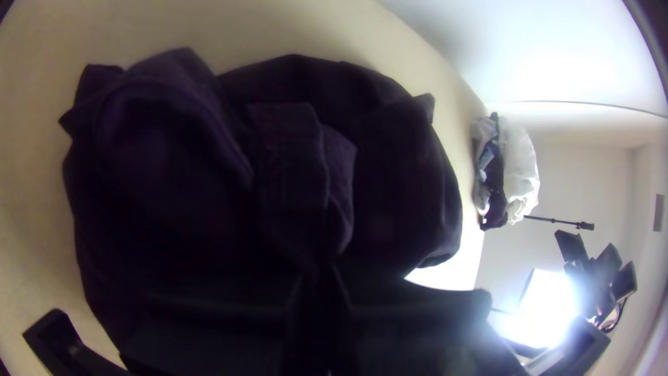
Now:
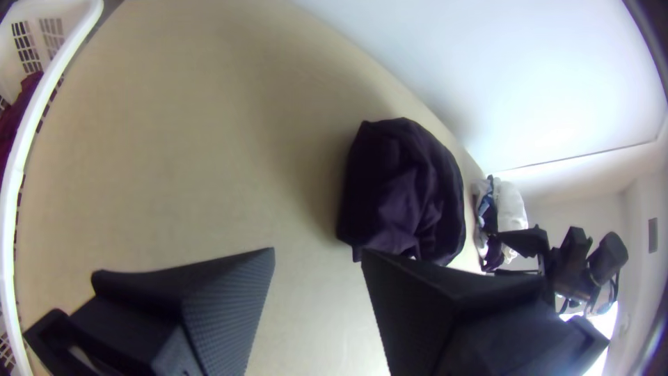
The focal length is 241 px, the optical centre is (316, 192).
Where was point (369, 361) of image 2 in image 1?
out of view
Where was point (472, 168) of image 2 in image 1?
[471, 101]
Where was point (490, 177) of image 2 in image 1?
[494, 115]
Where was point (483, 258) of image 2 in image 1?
[483, 216]
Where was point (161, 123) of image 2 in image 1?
out of view
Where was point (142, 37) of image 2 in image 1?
out of view
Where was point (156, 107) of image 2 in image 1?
out of view
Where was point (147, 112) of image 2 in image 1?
out of view
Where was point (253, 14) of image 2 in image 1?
out of view
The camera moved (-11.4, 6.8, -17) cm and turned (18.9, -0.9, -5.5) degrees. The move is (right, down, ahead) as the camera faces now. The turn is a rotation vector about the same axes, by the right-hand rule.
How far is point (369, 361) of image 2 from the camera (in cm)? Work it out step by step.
Same point in image 1: out of view, so can't triangulate
Depth by eye ≈ 32.4 cm
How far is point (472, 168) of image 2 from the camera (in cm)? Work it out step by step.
Same point in image 1: (471, 101)
Lens distortion: too large to triangulate
Depth by eye ≈ 72.8 cm
